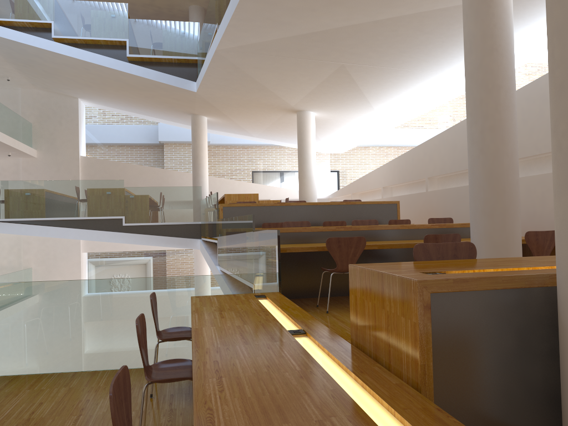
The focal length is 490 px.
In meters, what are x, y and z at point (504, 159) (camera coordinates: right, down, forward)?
(1.93, -0.47, 4.30)

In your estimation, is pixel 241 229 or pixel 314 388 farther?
pixel 241 229

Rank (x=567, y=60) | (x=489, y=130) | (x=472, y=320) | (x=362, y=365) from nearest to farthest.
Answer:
(x=567, y=60)
(x=472, y=320)
(x=362, y=365)
(x=489, y=130)

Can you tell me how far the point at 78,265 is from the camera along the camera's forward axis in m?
14.2

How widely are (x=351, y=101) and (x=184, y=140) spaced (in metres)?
6.77

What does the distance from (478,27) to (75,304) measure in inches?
168

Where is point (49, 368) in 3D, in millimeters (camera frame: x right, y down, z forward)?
(-1959, 1297, 4102)

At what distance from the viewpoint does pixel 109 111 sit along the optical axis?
14.8 m

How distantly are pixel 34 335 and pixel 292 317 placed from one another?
2.37 meters

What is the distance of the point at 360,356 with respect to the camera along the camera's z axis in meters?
2.15

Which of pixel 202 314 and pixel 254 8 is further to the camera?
pixel 254 8

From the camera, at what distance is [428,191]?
9264 millimetres

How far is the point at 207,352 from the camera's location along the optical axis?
2.29m

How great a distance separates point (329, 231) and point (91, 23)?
25.6 ft

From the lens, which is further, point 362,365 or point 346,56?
point 346,56

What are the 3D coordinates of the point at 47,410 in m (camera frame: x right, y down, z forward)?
(-1.57, 1.31, 3.27)

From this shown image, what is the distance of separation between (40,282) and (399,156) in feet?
26.3

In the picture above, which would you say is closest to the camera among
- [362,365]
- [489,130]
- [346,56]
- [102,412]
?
[362,365]

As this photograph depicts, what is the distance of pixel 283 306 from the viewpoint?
11.6 ft

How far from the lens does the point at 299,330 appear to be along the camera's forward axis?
272 cm

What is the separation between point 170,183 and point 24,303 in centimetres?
1097

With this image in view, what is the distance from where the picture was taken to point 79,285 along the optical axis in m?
4.15

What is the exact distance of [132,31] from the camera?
34.3ft
